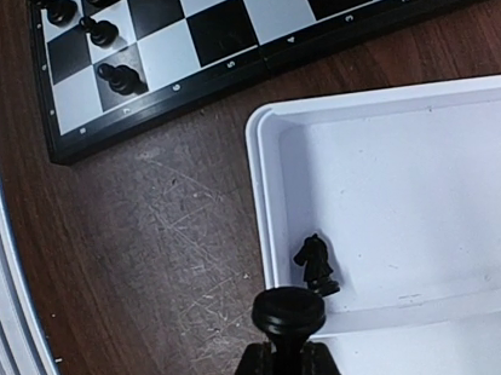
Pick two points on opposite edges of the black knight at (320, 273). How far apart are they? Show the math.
Actual size ≈ 2.9 cm
Edges: (304, 241), (331, 294)
Size in pixels = √((331 - 304)² + (294 - 241)²) = 59 px
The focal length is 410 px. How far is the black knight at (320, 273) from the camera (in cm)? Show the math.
Depth = focal length · actual size / size in pixels = 410 · 2.9 / 59 = 20.2 cm
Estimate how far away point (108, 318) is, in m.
0.221
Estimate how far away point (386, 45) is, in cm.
21.2
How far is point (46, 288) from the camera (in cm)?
23.0
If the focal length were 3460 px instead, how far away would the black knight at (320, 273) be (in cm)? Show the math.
Depth = focal length · actual size / size in pixels = 3460 · 2.9 / 59 = 170.1 cm
